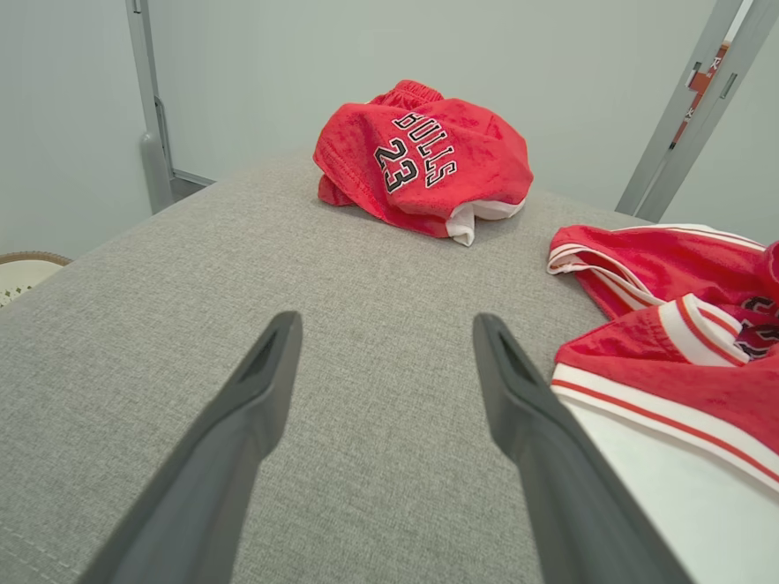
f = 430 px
Q: How big is the garment located at (419,157) along its longest side? Round it.
A: approx. 17 centimeters
Q: Is the width of the garment located at (419,157) above 20 centimeters?
A: no
Q: Camera-to-garment located at (419,157) range? Round it.
A: approx. 33 centimeters
